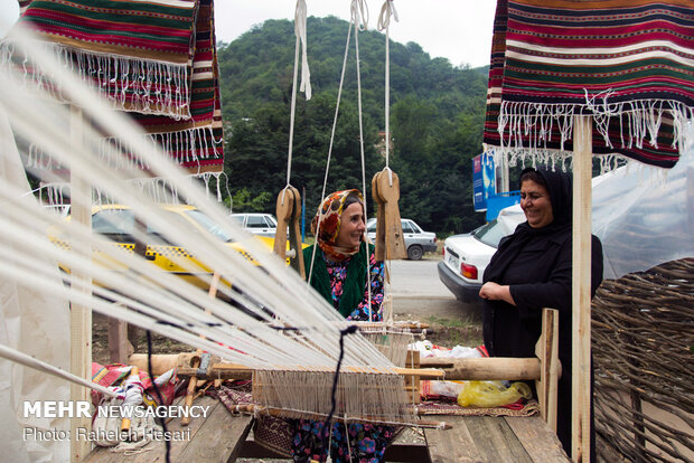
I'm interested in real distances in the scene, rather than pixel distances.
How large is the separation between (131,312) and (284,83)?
37.4m

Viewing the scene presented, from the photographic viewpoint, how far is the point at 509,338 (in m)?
2.09

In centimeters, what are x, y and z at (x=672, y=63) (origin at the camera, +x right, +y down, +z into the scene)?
(116, -60, 157)

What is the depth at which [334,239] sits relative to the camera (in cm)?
214

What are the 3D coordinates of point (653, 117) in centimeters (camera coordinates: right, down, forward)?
(109, -40, 157)

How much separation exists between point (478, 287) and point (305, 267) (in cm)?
408

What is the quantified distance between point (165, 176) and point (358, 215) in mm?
1380

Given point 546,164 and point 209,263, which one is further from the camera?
point 546,164

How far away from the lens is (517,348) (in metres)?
2.05

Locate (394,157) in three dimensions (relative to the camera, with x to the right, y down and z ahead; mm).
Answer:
(4176, -6533, 38812)

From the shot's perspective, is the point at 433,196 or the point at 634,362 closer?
the point at 634,362

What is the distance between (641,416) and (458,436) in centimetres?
140

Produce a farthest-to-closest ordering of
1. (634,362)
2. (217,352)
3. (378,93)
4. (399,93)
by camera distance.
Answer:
1. (399,93)
2. (378,93)
3. (634,362)
4. (217,352)

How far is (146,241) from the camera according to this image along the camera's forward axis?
81 cm

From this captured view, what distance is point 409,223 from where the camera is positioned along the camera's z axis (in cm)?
1661

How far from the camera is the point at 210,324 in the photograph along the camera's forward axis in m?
0.98

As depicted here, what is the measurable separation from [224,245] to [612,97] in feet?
4.92

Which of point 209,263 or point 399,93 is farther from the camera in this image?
point 399,93

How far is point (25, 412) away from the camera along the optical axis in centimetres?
186

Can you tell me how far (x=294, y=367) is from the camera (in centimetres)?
140

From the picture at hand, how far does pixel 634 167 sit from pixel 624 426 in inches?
57.7

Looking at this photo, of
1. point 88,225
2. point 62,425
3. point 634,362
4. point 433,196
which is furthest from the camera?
point 433,196

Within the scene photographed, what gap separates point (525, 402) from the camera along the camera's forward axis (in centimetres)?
187
